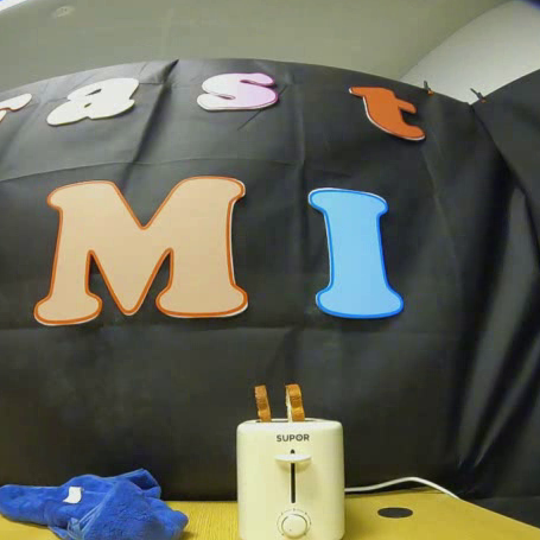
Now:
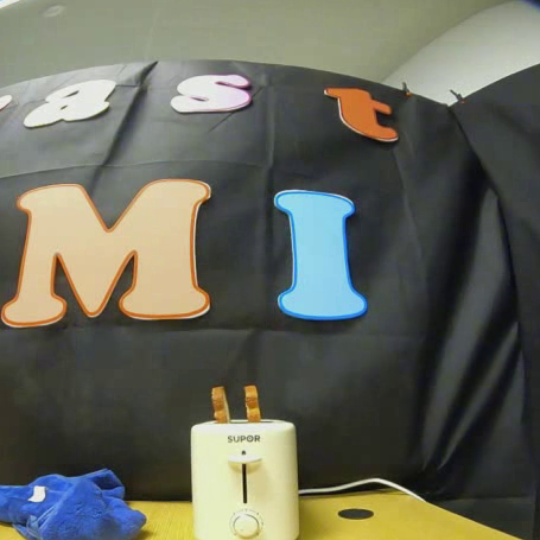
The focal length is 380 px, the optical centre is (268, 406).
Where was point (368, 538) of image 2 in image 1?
[409, 536]
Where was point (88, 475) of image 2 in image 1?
[124, 475]
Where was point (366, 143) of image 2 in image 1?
[394, 141]
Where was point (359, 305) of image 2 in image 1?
[395, 303]
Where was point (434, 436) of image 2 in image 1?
[470, 434]
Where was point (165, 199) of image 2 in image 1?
[199, 197]
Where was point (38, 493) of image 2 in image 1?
[73, 494]
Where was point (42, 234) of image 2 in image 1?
[74, 231]
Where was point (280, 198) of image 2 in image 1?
[314, 196]
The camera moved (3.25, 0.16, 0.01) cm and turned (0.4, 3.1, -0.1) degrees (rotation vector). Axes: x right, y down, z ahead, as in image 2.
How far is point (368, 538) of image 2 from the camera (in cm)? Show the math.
In image 1: (409, 536)
Lens distortion: too large to triangulate
Depth ≈ 46.7 cm
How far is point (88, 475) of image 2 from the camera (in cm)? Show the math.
In image 1: (124, 475)
Lens distortion: too large to triangulate
Depth ≈ 64.4 cm
